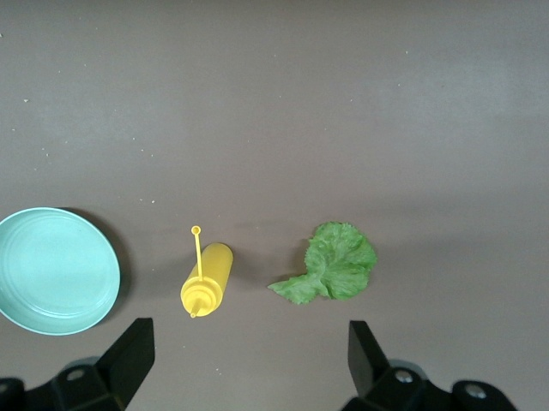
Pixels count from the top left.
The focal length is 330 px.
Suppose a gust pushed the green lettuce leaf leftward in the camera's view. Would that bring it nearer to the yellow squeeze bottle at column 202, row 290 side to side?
yes
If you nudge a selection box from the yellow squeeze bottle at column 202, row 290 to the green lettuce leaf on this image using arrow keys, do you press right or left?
right
